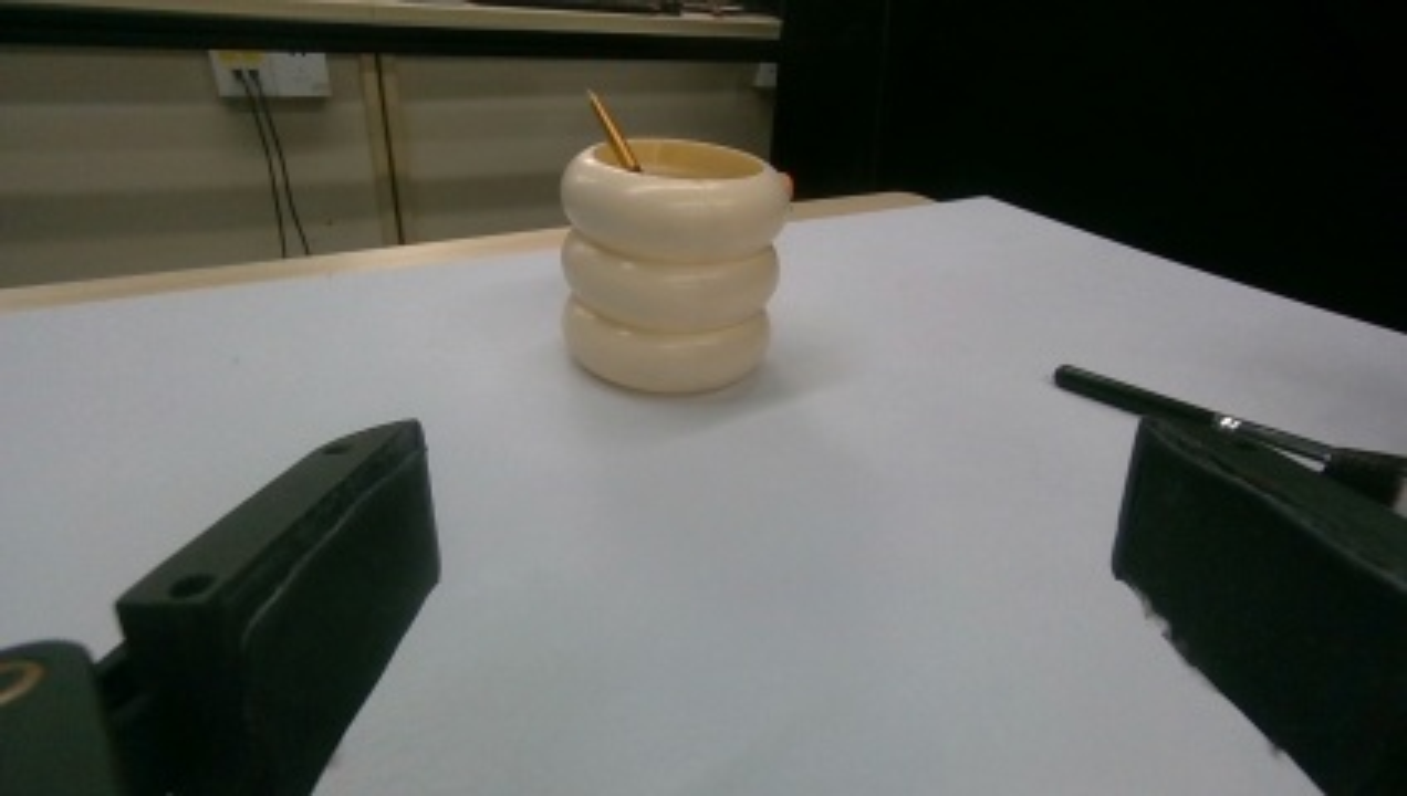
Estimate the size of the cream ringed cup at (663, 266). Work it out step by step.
True size: about 9.7 cm
Opposite edges: (562, 266), (778, 266)
Apparent size = 778 - 562 = 216 px
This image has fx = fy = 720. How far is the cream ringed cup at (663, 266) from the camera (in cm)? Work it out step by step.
Distance = focal length * true size / apparent size = 720 * 9.7 / 216 = 32.3 cm
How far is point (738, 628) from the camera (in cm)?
22.1
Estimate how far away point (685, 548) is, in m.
0.249
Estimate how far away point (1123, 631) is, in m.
0.233
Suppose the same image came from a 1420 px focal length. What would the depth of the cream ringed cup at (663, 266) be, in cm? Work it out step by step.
Distance = focal length * true size / apparent size = 1420 * 9.7 / 216 = 63.8 cm
